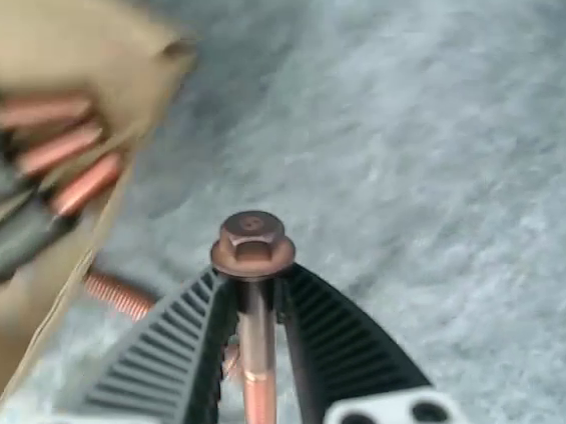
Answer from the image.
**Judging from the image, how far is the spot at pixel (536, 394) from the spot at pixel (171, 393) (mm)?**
173 mm or so.

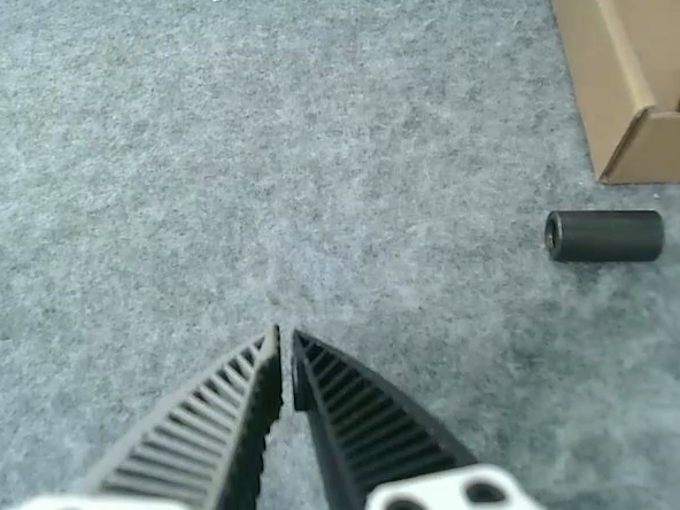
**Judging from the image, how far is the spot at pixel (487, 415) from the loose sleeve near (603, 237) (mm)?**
76 mm or so.

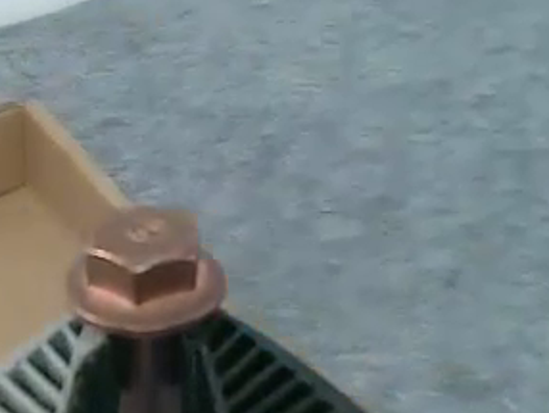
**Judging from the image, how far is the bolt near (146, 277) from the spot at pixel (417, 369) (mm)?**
231 mm or so.

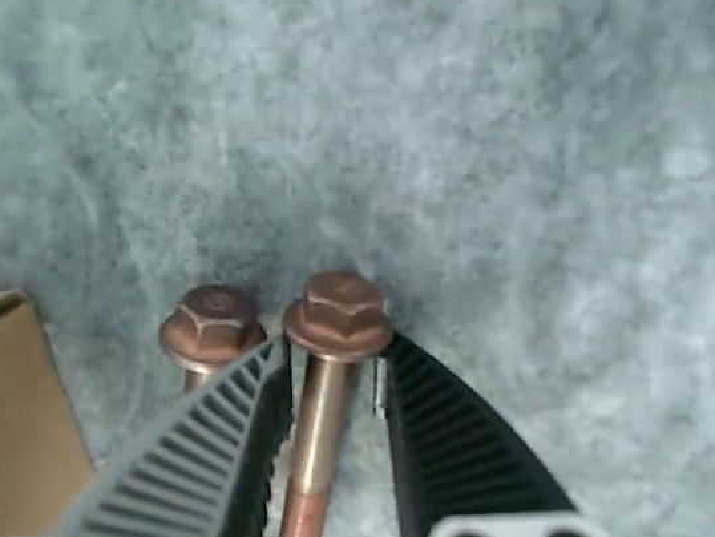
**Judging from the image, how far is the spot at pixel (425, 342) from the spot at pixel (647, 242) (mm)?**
47 mm or so.

